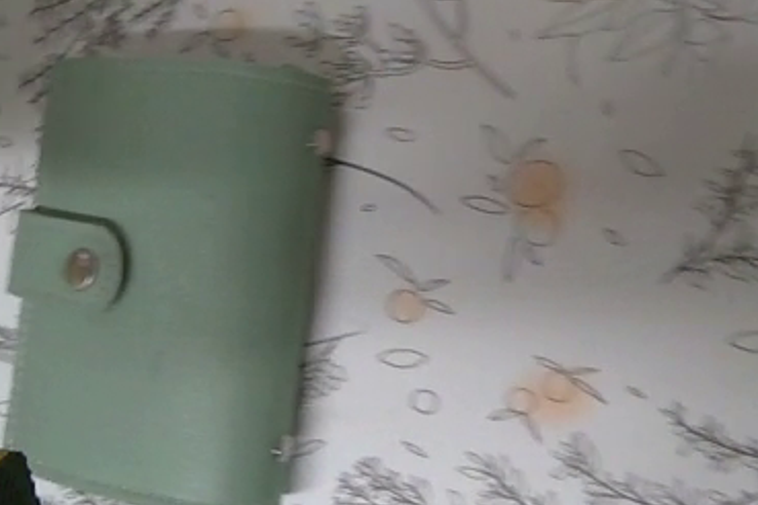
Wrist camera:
the card holder aperture needed (centimetres) ... 7.7
the card holder camera depth (centimetres) ... 18.6
